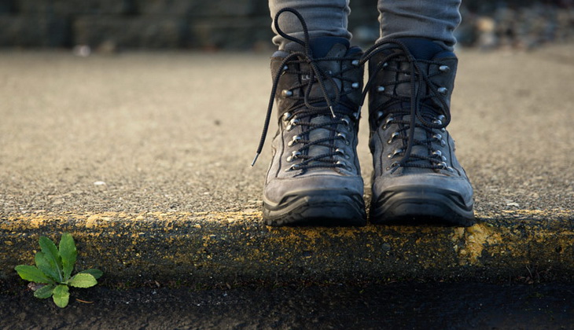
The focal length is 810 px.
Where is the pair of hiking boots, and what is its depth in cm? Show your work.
Position in the image: (393, 135)
Opposite edges: (274, 88), (472, 192)
Size in pixels = √((472 − 274)² + (192 − 88)²) = 224 px
Real size ≈ 25.4 cm
Distance = focal length × real size ÷ size in pixels = 810 × 25.4 ÷ 224 = 91.8 cm
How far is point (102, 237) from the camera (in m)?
0.907
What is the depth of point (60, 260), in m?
0.897
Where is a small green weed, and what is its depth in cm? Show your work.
Position in the image: (57, 270)
Opposite edges: (18, 265), (95, 284)
Size in pixels = √((95 − 18)² + (284 − 265)²) = 79 px
Real size ≈ 8.8 cm
Distance = focal length × real size ÷ size in pixels = 810 × 8.8 ÷ 79 = 90.2 cm
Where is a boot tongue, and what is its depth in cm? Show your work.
Position in the image: (315, 90)
Opposite edges: (317, 170), (325, 37)
Size in pixels = √((325 − 317)² + (170 − 37)²) = 133 px
Real size ≈ 15.3 cm
Distance = focal length × real size ÷ size in pixels = 810 × 15.3 ÷ 133 = 93.2 cm
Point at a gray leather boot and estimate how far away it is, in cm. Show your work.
Position in the image: (315, 136)
Opposite edges: (301, 18), (312, 224)
Size in pixels = √((312 − 301)² + (224 − 18)²) = 206 px
Real size ≈ 23.5 cm
Distance = focal length × real size ÷ size in pixels = 810 × 23.5 ÷ 206 = 92.4 cm
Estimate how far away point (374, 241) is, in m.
0.906
